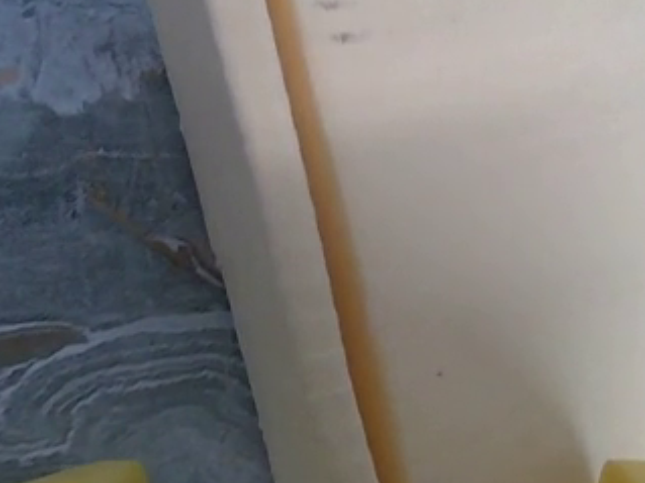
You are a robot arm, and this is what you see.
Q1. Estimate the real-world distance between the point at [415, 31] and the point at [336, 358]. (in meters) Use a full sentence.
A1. The direct distance between the point at [415, 31] and the point at [336, 358] works out to 0.037 metres.

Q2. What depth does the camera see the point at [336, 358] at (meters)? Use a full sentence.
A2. The camera sees the point at [336, 358] at a depth of 0.083 metres.

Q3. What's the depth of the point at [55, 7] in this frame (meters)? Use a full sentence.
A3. From where the picture was taken, the point at [55, 7] is about 0.110 metres away.

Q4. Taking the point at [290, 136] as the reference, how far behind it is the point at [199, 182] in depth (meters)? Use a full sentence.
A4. Relative to the camera, the point at [199, 182] is deeper than the point at [290, 136] by 0.031 metres.

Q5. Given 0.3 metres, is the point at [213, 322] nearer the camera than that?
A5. Yes

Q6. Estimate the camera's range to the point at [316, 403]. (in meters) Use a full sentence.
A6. The distance from the camera to the point at [316, 403] is 0.083 metres.

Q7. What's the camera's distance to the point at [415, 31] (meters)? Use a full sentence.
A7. Looking through the camera, the point at [415, 31] is about 0.087 metres away.

